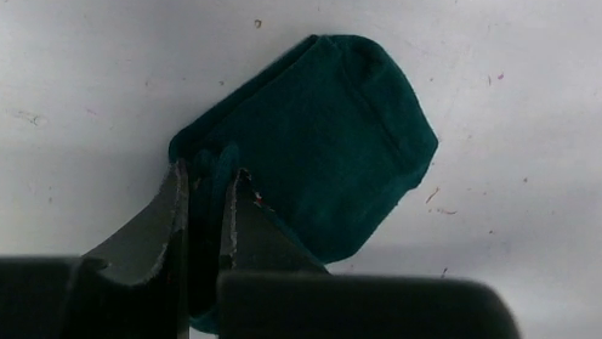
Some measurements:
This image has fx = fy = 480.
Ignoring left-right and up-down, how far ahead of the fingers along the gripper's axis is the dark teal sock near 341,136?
Roughly 1.1 inches.
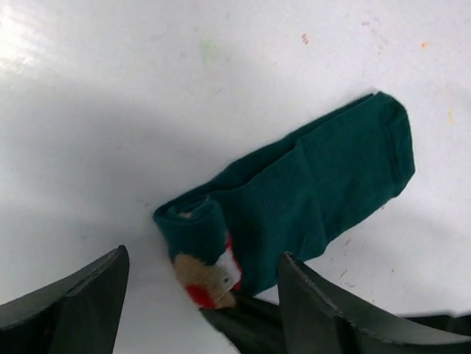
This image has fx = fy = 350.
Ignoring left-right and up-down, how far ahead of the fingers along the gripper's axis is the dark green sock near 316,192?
Roughly 3.1 inches.
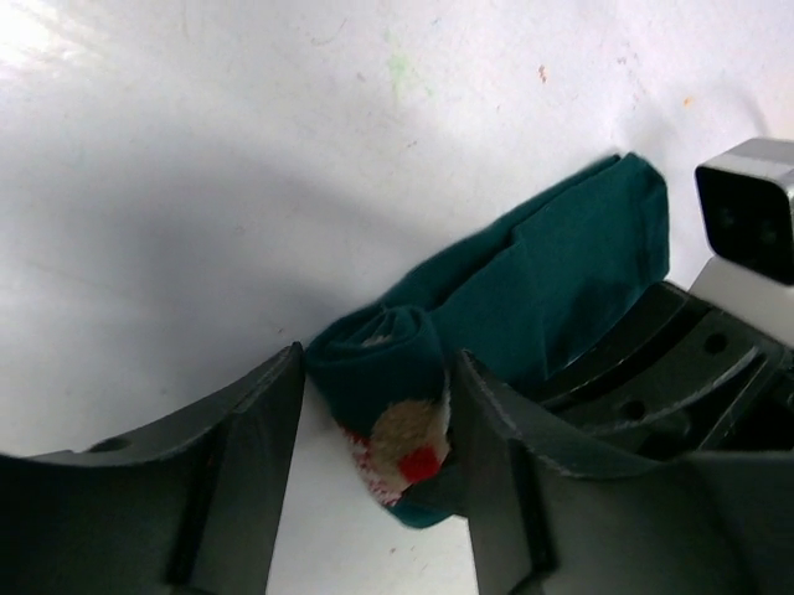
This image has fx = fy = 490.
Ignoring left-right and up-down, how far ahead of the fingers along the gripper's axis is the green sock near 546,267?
Roughly 2.3 inches.
